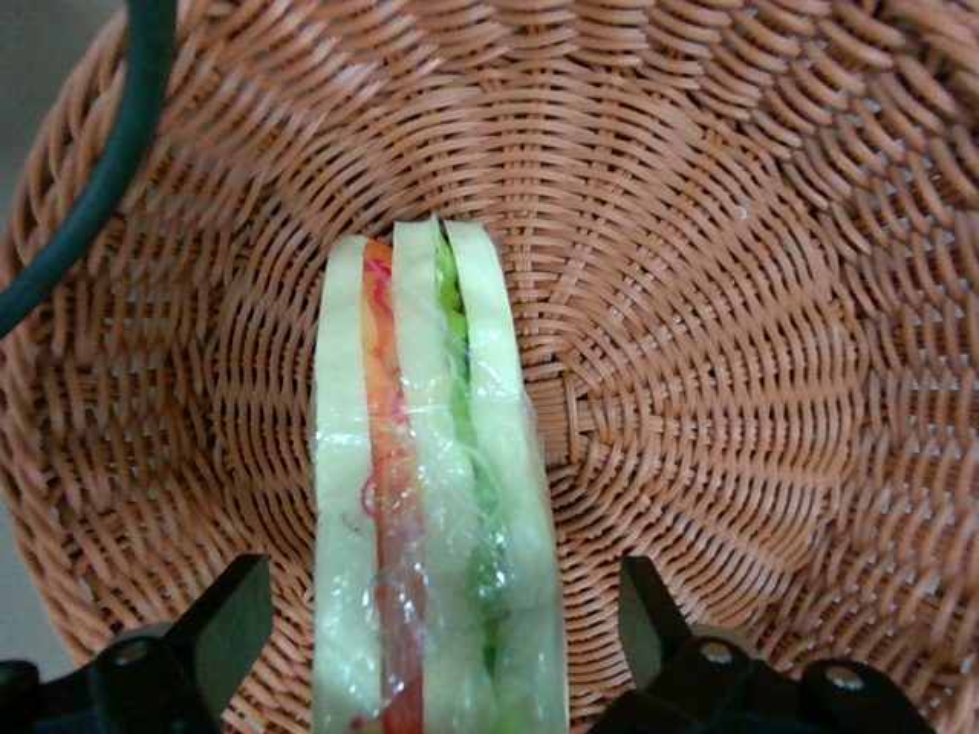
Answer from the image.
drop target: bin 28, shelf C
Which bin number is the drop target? The drop target is bin 28.
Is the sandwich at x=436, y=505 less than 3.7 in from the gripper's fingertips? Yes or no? yes
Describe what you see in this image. A plastic-wrapped sandwich with orange-red and green fillings lies in a round wicker basket, with two black gripper fingers at the bottom edge and a dark green curved handle-like piece at upper left.
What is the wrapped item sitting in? The wrapped sandwich is in the wicker basket.
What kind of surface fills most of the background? woven brown wicker
